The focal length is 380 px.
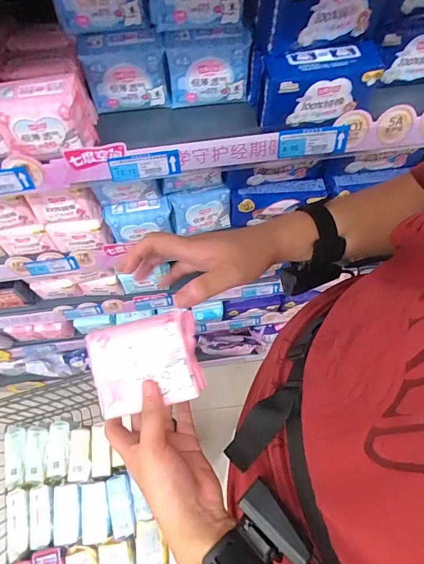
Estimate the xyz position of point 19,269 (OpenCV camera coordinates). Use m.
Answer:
(-0.390, -0.025, 0.741)

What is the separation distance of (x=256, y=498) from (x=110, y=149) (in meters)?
0.443

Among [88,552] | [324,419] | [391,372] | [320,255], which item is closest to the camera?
[391,372]

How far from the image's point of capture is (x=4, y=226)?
650mm

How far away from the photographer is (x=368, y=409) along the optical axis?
259mm

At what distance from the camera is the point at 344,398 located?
291mm

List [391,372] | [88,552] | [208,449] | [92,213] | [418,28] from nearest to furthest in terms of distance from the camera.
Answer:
[391,372]
[418,28]
[92,213]
[88,552]
[208,449]

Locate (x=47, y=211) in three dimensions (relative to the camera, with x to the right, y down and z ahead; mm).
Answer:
(-284, -122, 629)

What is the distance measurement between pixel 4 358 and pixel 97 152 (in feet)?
3.247

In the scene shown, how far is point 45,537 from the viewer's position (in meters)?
0.808

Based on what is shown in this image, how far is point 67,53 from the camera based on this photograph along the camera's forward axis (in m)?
0.476

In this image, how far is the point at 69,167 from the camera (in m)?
0.510

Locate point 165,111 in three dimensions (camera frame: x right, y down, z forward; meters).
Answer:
(-0.069, -0.257, 0.550)

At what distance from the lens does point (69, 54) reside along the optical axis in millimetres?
473

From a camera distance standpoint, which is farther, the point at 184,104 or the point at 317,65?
the point at 184,104

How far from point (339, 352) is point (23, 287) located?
81.7 cm

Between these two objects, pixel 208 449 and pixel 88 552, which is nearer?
pixel 88 552

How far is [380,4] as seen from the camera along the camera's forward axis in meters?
0.442

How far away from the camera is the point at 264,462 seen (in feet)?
1.337

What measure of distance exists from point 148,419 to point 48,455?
64.1 cm

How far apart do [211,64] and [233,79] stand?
0.125ft

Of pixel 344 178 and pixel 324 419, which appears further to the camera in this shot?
pixel 344 178

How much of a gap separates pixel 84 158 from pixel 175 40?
0.644 feet
